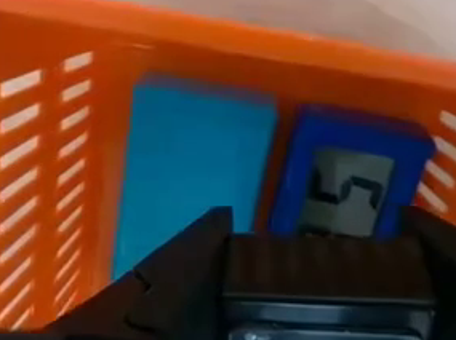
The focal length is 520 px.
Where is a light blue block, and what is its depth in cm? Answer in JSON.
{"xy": [202, 128], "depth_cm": 12.6}
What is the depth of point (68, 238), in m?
0.13
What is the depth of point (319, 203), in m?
0.13
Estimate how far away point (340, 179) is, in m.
0.13
